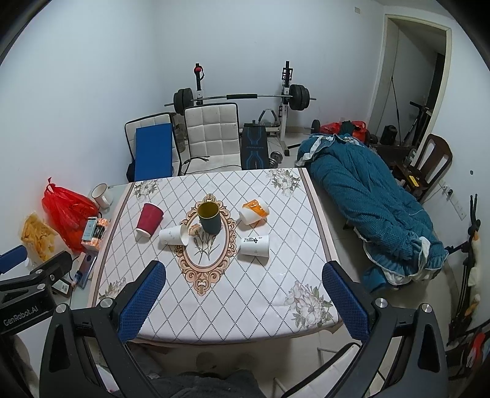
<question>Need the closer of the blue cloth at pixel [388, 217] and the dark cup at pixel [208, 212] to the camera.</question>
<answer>the dark cup</answer>
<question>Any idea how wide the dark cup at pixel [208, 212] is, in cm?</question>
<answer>6.7 cm</answer>
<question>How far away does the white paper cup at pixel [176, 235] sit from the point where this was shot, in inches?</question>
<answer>23.6 in</answer>
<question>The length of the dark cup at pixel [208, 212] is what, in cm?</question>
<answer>11.6 cm</answer>
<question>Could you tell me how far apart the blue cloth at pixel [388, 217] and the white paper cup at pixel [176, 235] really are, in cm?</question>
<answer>133.2 cm</answer>
